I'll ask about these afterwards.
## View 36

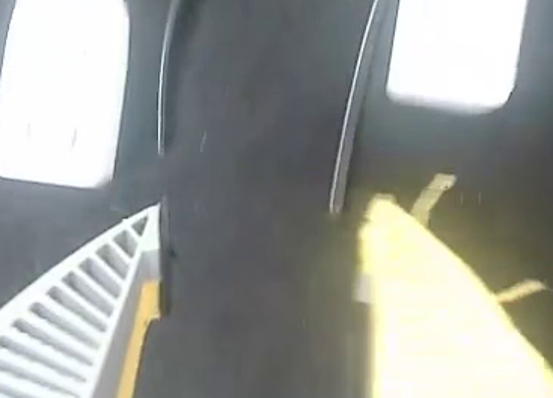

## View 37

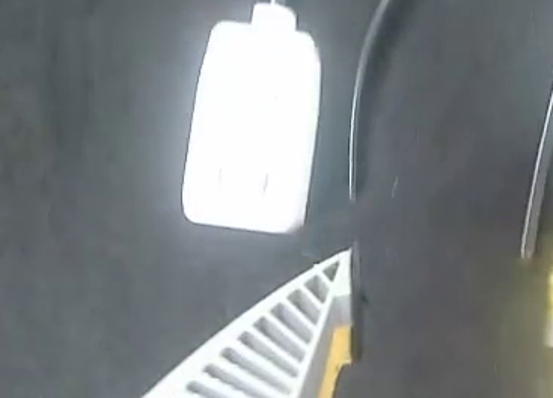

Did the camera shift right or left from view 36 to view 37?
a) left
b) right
a)
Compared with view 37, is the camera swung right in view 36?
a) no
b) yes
b)
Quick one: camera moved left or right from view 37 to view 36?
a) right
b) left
a)
